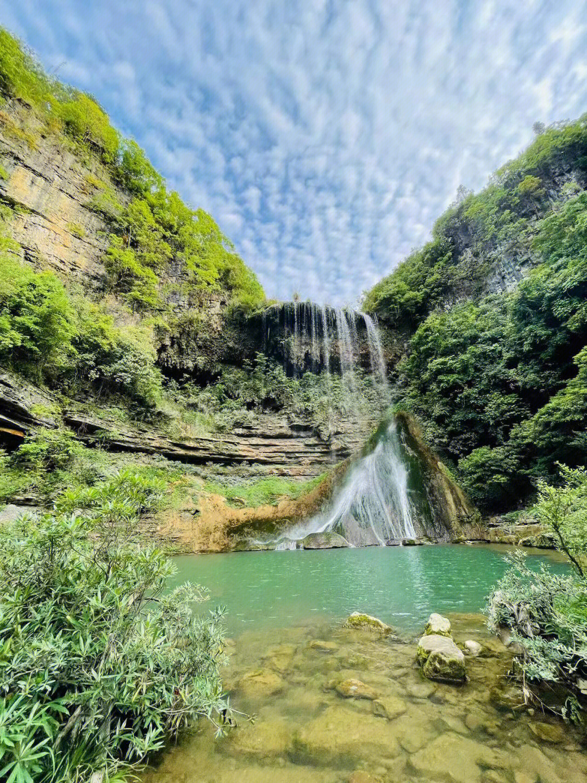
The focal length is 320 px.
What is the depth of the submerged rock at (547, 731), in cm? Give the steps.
Edges: (531, 730), (565, 735)
Physical size ≈ 25.0 cm
Apparent size = √((565 - 531)² + (735 - 730)²) = 34 px
Distance from the camera = focal length · physical size / apparent size = 320 · 25.0 / 34 = 235.3 cm
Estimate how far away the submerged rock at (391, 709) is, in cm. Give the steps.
Edges: (373, 708), (406, 708)
Physical size ≈ 28.7 cm
Apparent size = 406 - 373 = 33 px
Distance from the camera = focal length · physical size / apparent size = 320 · 28.7 / 33 = 278.3 cm
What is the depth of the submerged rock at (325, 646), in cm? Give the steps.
Edges: (309, 644), (338, 648)
Physical size ≈ 36.5 cm
Apparent size = √((338 - 309)² + (648 - 644)²) = 29 px
Distance from the camera = focal length · physical size / apparent size = 320 · 36.5 / 29 = 402.8 cm
